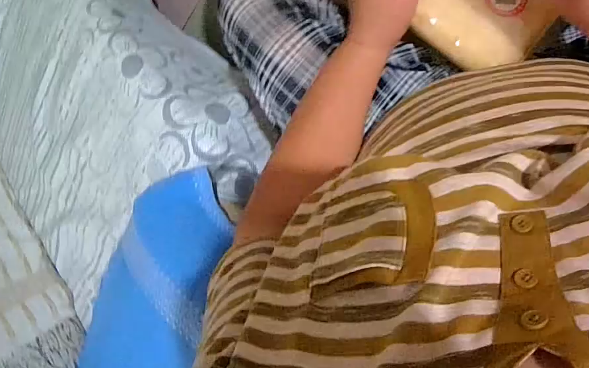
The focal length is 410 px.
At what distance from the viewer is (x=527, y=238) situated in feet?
0.616

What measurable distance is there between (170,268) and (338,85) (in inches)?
12.09

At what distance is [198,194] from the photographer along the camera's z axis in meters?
0.588

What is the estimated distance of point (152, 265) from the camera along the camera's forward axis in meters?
0.503

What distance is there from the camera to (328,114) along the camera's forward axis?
0.388 m

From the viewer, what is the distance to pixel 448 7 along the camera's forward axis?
1.247 ft

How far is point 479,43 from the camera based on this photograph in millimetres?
377

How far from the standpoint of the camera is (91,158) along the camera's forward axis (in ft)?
2.338

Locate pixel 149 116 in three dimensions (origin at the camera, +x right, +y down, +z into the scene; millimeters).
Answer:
(-241, -96, 631)

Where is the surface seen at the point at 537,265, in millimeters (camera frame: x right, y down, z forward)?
(117, 46, 176)

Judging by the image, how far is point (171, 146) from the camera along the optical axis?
624 mm

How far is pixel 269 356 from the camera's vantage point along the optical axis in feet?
0.694

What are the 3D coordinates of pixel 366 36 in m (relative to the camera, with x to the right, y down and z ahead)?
(0.067, -0.142, 0.373)
